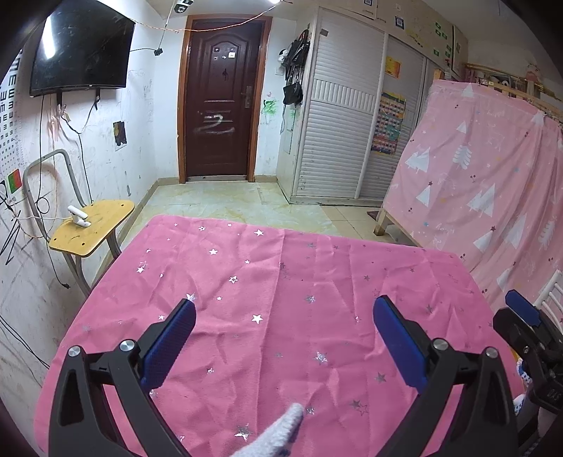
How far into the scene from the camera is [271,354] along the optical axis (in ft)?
0.556

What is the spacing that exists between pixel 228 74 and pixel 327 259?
8.030 feet

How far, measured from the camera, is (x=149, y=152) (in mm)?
1844

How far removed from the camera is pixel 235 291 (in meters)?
0.225

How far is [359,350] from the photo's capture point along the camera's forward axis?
0.179 meters

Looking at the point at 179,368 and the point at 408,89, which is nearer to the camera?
the point at 179,368

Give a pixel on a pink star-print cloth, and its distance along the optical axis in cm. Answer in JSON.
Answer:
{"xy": [282, 299], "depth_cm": 22.4}

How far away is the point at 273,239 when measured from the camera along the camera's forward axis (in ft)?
1.015

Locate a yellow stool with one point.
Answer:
(95, 225)

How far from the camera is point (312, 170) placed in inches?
77.82

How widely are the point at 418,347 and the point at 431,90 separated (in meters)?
2.030

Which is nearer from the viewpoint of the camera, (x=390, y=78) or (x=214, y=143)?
(x=390, y=78)

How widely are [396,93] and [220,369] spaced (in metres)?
2.556

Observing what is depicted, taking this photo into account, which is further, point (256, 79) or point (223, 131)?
point (223, 131)

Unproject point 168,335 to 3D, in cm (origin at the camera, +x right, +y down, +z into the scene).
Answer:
(-5.0, 4.2, 7.8)

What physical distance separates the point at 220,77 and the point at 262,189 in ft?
4.642

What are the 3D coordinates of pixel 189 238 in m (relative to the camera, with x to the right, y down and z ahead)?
(-0.132, -0.001, 0.285)

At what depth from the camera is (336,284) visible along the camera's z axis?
25.2cm

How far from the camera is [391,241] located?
1.738 metres
